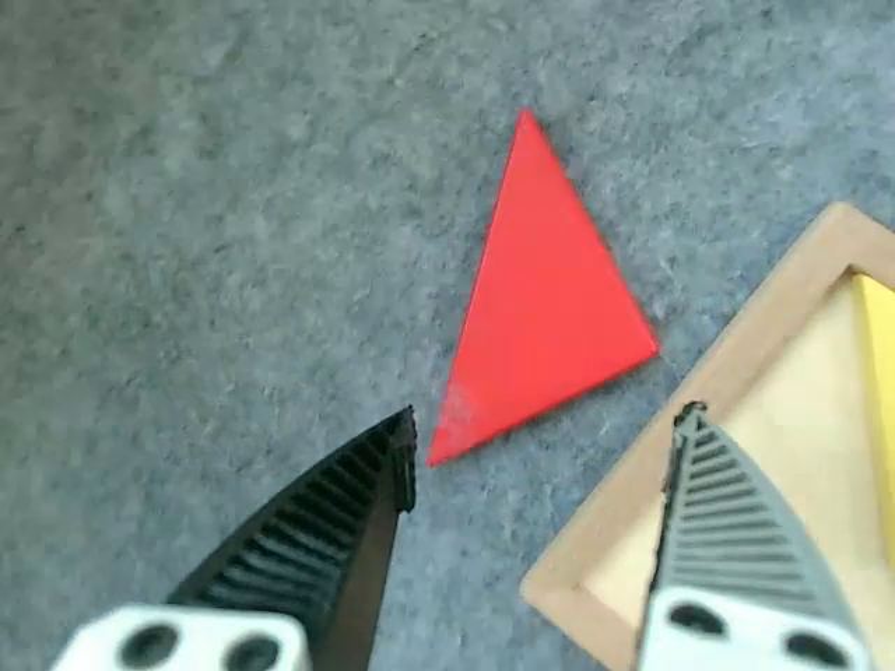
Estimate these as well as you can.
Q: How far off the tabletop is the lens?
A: Approximately 16.6 centimeters
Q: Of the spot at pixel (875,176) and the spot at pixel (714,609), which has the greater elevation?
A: The spot at pixel (714,609)
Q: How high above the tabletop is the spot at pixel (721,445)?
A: Approximately 5.3 centimeters
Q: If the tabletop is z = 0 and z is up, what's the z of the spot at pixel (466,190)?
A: Approximately 0.0 centimeters
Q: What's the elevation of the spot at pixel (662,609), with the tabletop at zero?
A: Approximately 9.1 centimeters
